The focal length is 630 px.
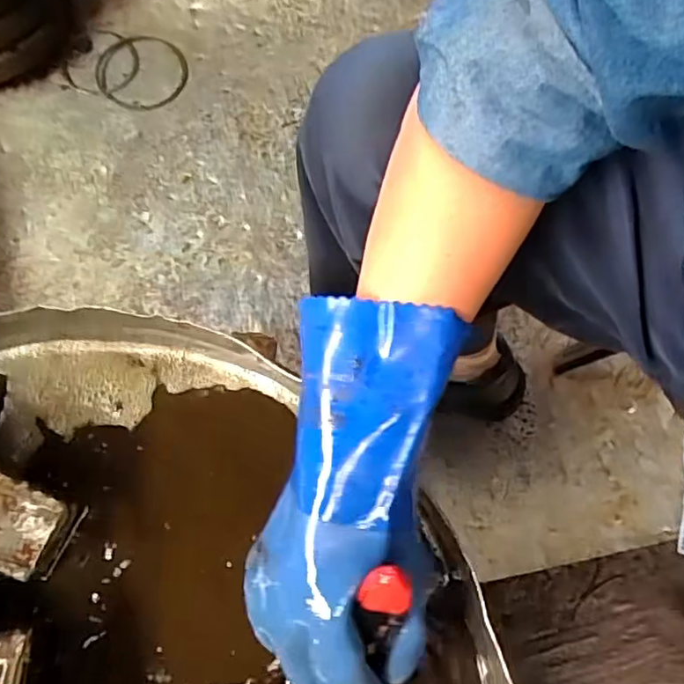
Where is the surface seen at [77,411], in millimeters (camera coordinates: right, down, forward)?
(-200, 52, 468)

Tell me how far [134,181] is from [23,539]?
58.8cm

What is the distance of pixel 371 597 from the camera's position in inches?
11.58

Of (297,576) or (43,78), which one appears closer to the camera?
(297,576)

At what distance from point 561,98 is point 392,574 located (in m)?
0.219

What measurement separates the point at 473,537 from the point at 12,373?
50.0 cm

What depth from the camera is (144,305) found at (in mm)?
805

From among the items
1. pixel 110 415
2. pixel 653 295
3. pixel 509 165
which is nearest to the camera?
pixel 509 165

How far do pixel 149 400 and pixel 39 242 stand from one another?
18.92 inches

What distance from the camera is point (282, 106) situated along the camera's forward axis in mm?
888

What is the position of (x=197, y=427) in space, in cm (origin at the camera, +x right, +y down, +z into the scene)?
(-10.6, 6.3, 45.9)

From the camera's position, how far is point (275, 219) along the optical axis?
842 mm

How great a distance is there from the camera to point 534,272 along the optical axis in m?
0.391

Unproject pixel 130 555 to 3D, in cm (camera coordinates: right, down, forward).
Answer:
(-14.7, 14.9, 43.3)

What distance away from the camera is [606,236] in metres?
0.368

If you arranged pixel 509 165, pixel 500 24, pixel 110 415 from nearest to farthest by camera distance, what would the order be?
1. pixel 500 24
2. pixel 509 165
3. pixel 110 415

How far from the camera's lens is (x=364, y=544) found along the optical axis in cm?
30.1

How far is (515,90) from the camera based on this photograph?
0.265 metres

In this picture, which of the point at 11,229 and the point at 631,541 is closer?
the point at 631,541

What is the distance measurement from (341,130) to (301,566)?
0.231m

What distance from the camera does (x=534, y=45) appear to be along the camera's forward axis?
254mm

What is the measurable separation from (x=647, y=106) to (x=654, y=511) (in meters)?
0.603
